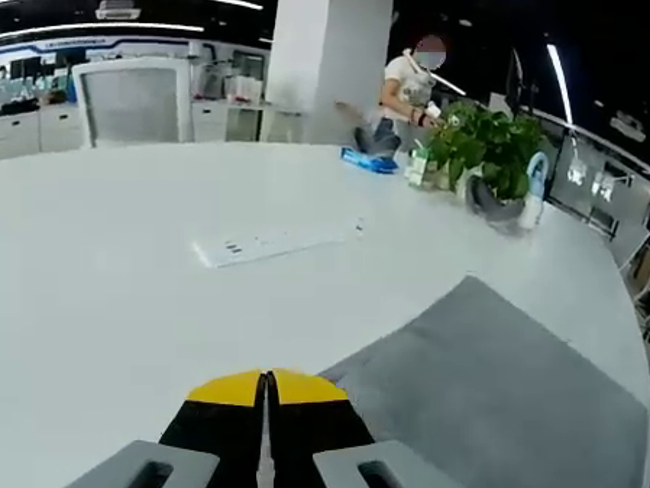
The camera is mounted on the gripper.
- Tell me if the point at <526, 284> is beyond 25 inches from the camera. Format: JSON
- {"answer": false}
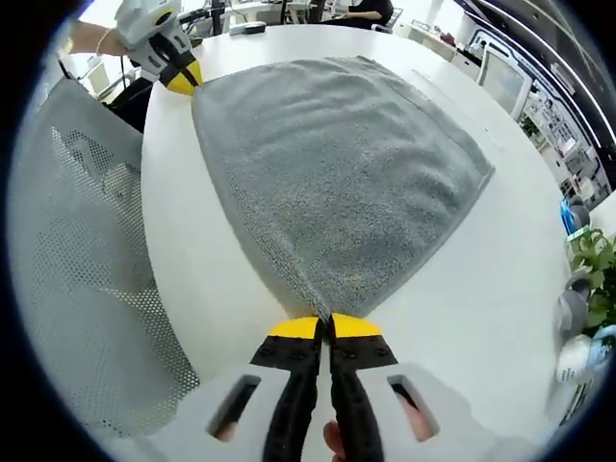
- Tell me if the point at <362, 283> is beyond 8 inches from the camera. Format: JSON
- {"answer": false}
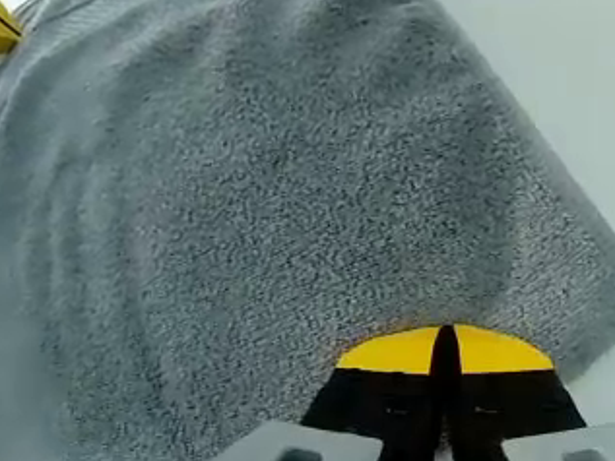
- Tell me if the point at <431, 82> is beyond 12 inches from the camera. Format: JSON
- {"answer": false}
